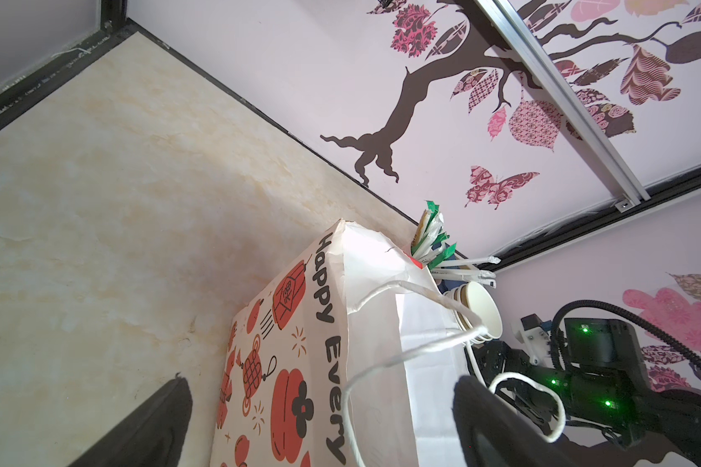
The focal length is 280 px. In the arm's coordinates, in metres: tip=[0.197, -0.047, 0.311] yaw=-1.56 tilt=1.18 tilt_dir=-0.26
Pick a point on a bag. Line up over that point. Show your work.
Bag: pixel (302, 345)
Where the gripper would land: (163, 436)
Error right in the image ≈ 0.049 m
Error up in the image ≈ 0.046 m
Image right, in the arm's axes = (cos(yaw), sin(yaw)) = (cos(-1.56), sin(-1.56)) = (0.011, -1.000)
Image up, in the arm's axes = (-sin(yaw), cos(yaw)) = (1.000, 0.011)
Move = error right · image right + error up · image up = 0.049 · (0.011, -1.000) + 0.046 · (1.000, 0.011) = (0.047, -0.048) m
Goal = tip + move = (0.197, -0.047) + (0.047, -0.048) = (0.244, -0.095) m
Distance to move = √(0.047² + (-0.048)²) = 0.067 m
Lined up to begin with (within 0.02 m)? 0.067 ≥ 0.02, so no
